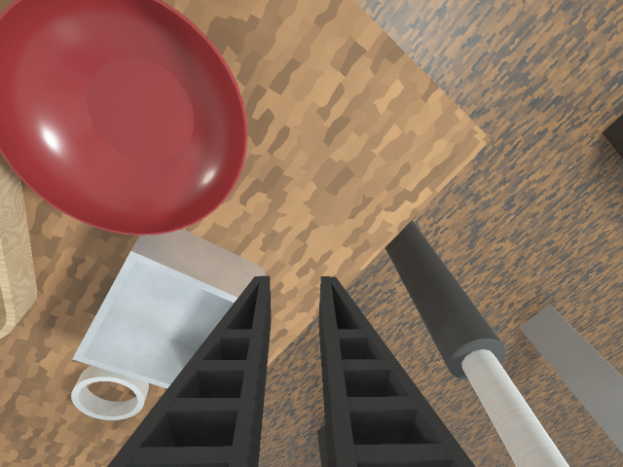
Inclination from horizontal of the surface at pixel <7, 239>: 90°
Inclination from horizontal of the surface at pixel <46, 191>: 84°
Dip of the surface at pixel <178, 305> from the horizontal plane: 0°
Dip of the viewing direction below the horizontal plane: 59°
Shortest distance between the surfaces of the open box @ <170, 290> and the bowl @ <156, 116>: 8 mm
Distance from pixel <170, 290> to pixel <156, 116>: 207 mm
